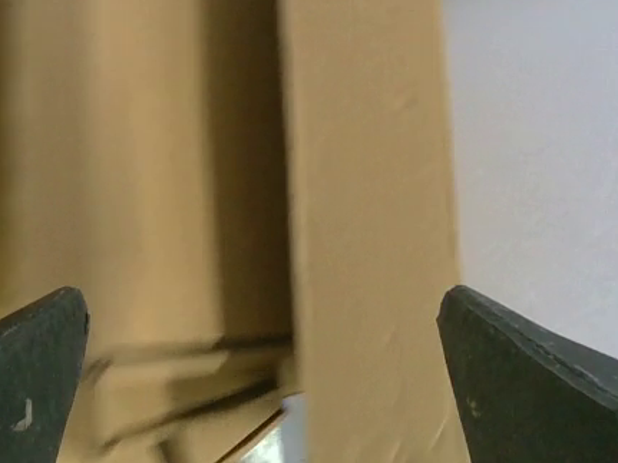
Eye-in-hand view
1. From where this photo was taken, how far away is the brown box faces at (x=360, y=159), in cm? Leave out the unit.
23.4
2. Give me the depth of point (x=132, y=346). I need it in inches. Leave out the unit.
7.9
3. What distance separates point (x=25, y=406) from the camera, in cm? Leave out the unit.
10.8
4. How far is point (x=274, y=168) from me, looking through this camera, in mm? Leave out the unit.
288
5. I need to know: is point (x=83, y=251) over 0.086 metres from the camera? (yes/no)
yes
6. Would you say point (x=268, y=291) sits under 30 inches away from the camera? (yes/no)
yes
